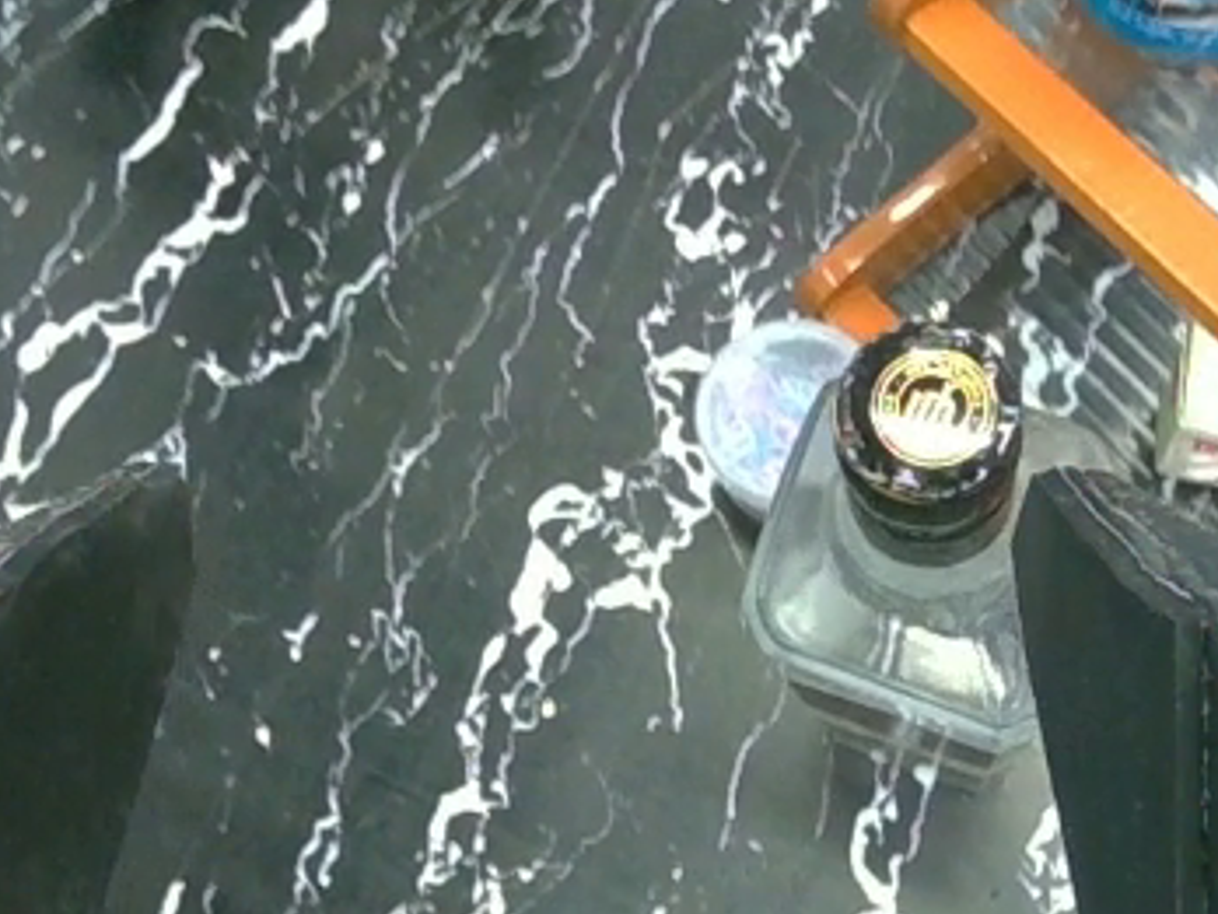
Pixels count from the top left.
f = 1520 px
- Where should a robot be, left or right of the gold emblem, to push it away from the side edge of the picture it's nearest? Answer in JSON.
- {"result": "right"}
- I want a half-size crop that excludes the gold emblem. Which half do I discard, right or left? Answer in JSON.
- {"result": "right"}
